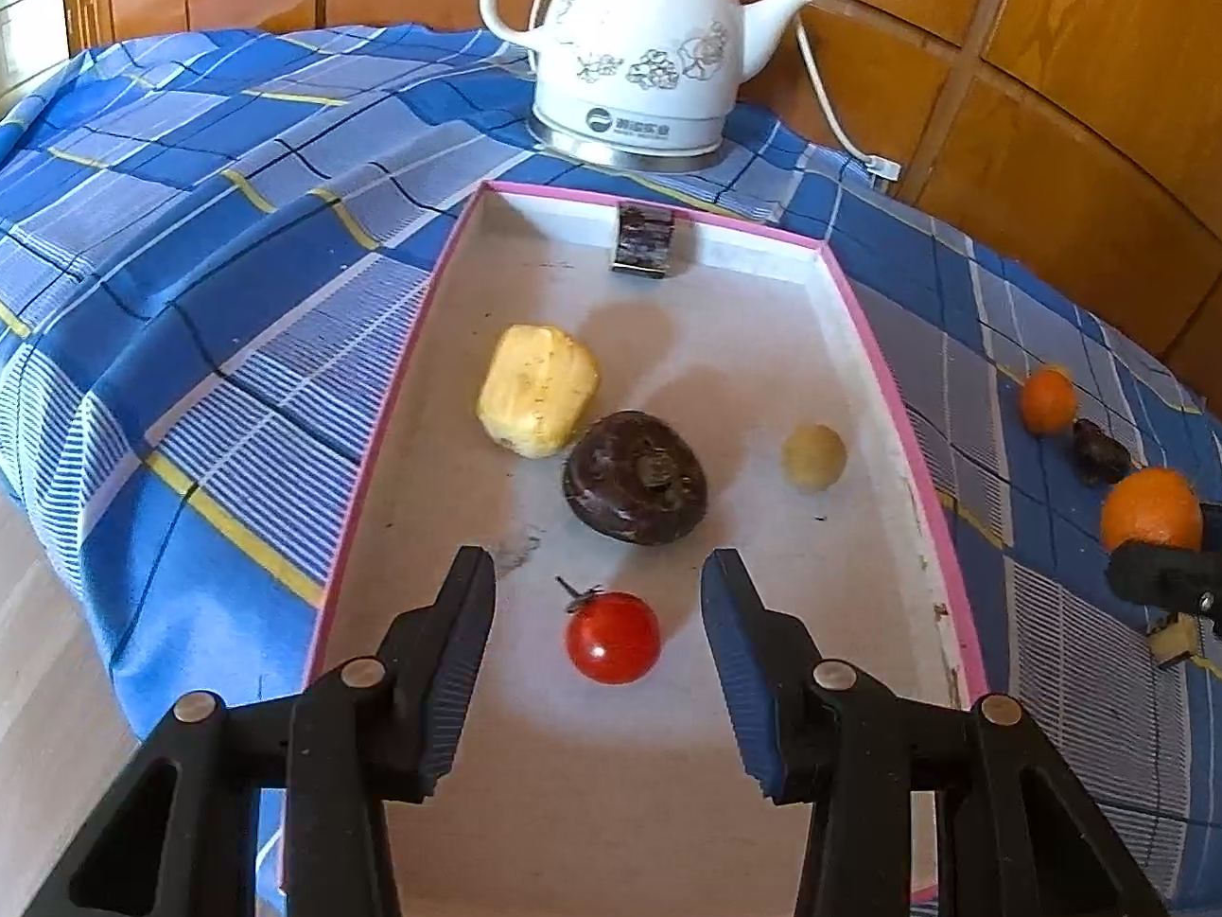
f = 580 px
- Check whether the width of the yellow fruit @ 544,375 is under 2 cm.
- No.
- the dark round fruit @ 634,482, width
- About 4.5 cm.
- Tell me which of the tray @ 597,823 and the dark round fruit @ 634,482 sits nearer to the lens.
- The tray.
